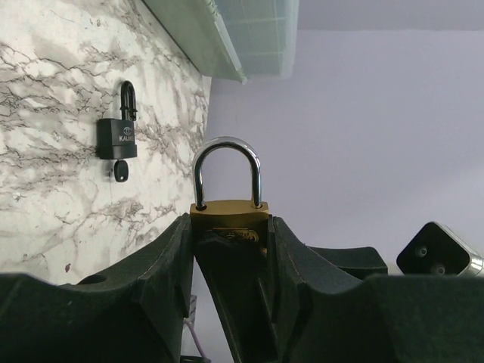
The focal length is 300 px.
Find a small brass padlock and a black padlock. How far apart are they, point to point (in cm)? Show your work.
Small brass padlock: at (236, 219), depth ≈ 13.8 cm
Black padlock: at (116, 143), depth ≈ 35.1 cm
Offset across the image ≈ 16.2 cm
Depth offset = 35.1 − 13.8 = 21.3 cm
Total distance = √(offset across the image² + depth offset²) = √(16.2² + 21.3²) = 26.8 cm
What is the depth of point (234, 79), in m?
0.66
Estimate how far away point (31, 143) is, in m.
0.26
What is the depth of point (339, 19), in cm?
75.3
